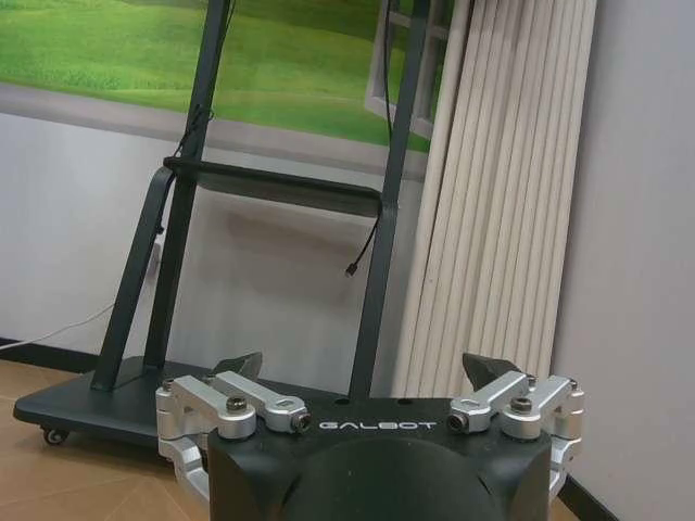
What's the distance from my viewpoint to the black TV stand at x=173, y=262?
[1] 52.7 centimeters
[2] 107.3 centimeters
2
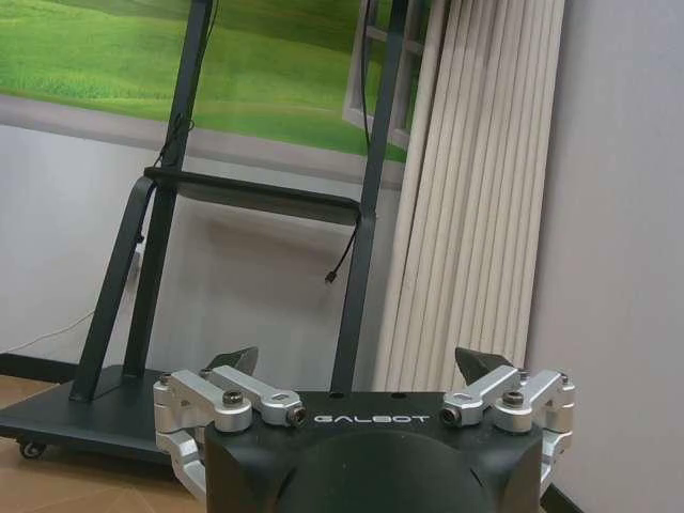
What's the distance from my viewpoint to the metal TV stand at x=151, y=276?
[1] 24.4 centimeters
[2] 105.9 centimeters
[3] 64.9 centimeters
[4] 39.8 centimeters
2
